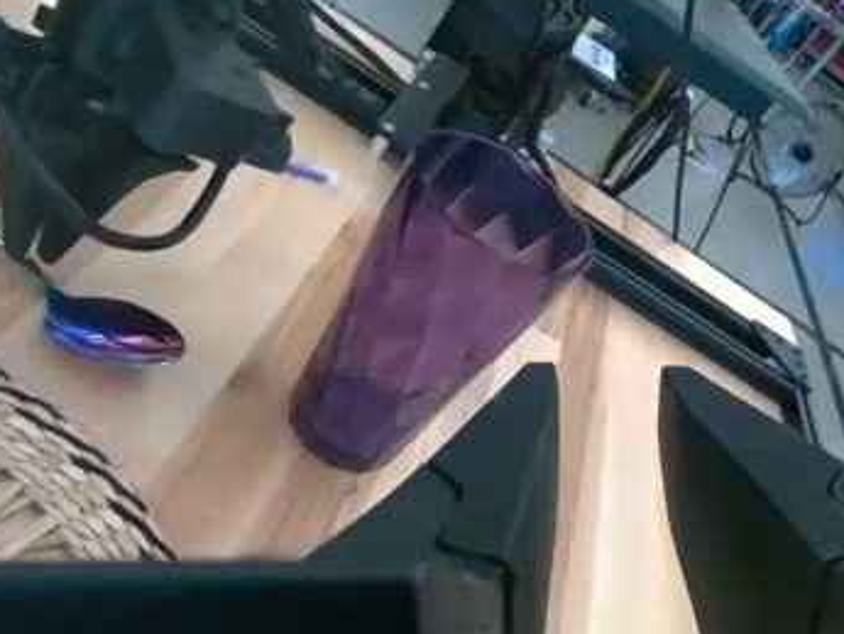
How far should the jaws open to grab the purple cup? 70 millimetres
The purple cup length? 168 millimetres
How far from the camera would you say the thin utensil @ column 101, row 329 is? 343 millimetres
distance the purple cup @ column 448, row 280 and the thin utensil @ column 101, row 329 159 millimetres
